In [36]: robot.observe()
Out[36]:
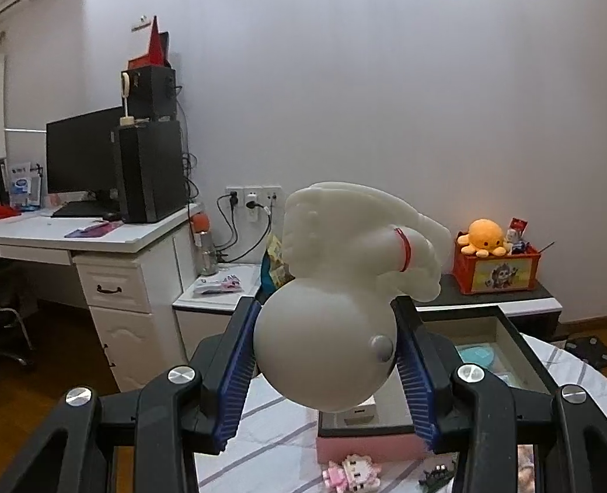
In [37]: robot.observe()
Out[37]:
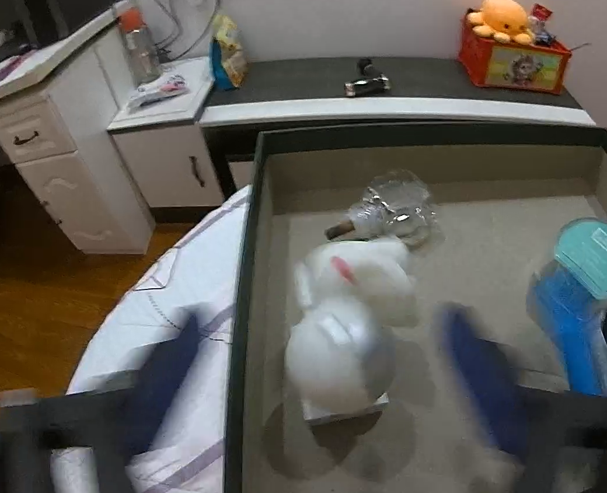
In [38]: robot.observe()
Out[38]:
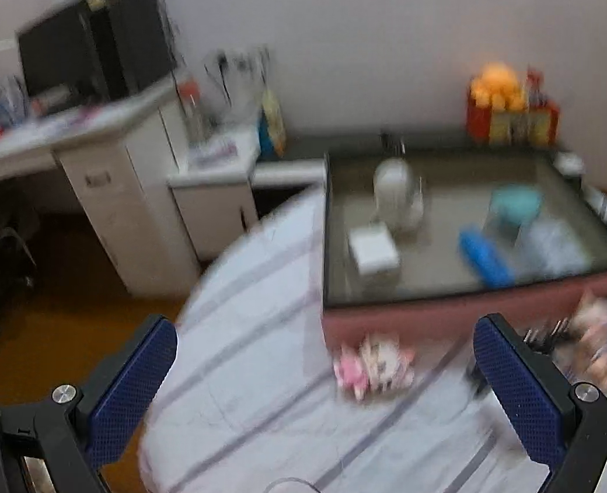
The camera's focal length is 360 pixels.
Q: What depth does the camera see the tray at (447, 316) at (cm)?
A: 24.3 cm
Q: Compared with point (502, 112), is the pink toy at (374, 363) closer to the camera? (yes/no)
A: yes
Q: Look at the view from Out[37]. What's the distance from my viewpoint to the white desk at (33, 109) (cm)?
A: 66.2 cm
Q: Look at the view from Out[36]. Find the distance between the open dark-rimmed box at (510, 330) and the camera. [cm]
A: 45.4 cm
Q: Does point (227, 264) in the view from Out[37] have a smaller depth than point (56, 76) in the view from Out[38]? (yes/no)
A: yes
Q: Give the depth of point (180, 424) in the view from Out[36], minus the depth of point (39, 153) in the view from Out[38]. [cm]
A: -88.8 cm
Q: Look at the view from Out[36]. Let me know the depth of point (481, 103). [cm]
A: 123.3 cm
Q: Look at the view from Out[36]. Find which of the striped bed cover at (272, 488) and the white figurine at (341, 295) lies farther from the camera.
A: the striped bed cover
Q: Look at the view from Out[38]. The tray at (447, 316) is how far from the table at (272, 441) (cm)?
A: 15.2 cm
